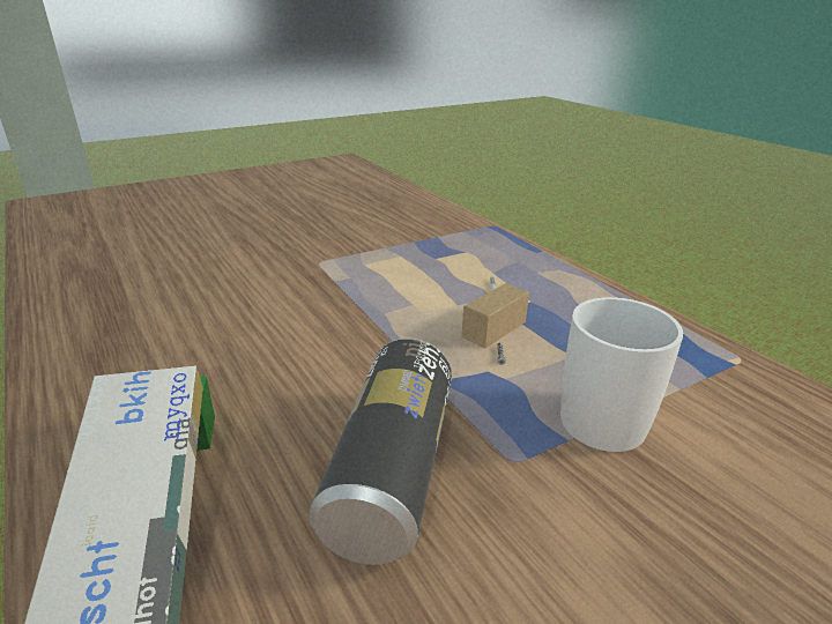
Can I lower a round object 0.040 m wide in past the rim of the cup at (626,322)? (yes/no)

yes

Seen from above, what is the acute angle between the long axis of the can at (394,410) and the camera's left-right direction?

80 degrees

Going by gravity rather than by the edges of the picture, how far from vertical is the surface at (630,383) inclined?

1 degree

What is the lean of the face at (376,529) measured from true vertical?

0 degrees

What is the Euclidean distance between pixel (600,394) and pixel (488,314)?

0.125 m

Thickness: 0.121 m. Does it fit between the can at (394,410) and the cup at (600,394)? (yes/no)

no

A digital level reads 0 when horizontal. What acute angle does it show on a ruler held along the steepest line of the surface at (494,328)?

90 degrees

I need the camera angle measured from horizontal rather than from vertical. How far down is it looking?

30 degrees

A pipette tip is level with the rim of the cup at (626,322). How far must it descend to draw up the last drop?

0.075 m

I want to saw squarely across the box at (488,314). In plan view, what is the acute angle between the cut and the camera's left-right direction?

43 degrees

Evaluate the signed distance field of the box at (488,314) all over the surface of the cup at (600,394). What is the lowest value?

0.079 m

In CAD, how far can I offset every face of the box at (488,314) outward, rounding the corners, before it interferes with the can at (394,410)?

0.076 m

